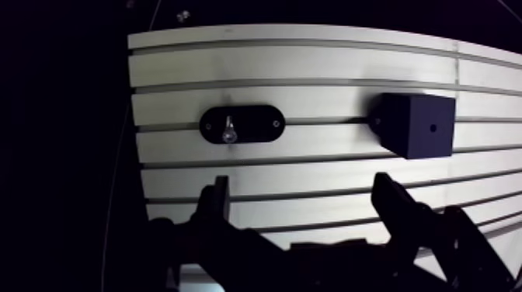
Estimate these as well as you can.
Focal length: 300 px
Input: What's the grasp width for the black oval holder?
Output: 1.8 inches
Input: What's the as-the-crow-flies distance from the dark block at (412, 127) to the black oval holder at (260, 124)?
Output: 7.2 inches
Input: Longest side of the black oval holder — how long?
Output: 4.1 inches
